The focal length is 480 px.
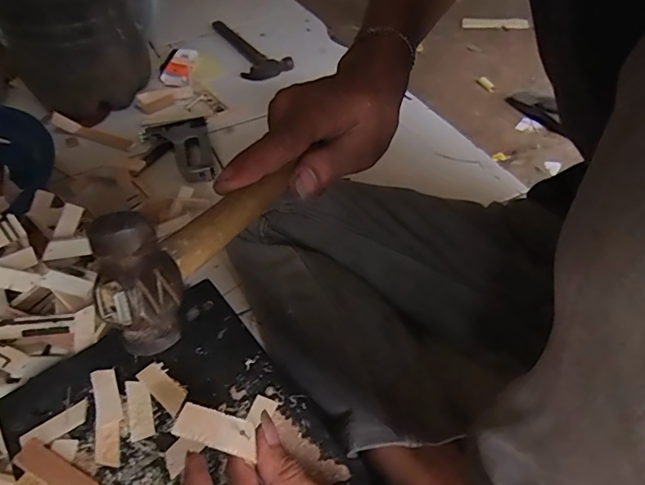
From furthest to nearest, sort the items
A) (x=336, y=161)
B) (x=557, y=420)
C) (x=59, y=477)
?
(x=59, y=477) > (x=336, y=161) > (x=557, y=420)

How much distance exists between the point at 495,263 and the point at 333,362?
19.2 centimetres

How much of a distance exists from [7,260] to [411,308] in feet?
1.299

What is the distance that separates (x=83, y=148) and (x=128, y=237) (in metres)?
0.795

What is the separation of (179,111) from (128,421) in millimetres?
665

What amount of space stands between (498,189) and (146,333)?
2.255 feet

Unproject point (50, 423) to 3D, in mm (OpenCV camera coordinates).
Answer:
(-212, 141, 371)

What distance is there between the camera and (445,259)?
497mm

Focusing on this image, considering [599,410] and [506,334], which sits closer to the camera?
[599,410]

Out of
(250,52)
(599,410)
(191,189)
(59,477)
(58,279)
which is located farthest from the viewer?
(250,52)

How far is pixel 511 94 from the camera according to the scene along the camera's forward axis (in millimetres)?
1121

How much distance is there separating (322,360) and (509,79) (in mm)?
1018

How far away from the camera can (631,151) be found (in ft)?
0.350

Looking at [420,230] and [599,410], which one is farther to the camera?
[420,230]

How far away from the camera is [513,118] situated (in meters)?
1.044

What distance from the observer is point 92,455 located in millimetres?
359

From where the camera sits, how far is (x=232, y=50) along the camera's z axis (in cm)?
105.7

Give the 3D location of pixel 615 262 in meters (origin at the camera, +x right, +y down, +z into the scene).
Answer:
(0.067, 0.005, 0.108)

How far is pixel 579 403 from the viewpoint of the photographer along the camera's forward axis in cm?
16.2

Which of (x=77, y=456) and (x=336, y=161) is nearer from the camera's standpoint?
(x=336, y=161)

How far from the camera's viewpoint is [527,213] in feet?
1.620

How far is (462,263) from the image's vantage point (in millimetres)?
492

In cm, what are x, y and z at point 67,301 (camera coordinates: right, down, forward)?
(-24.8, 5.8, 46.3)
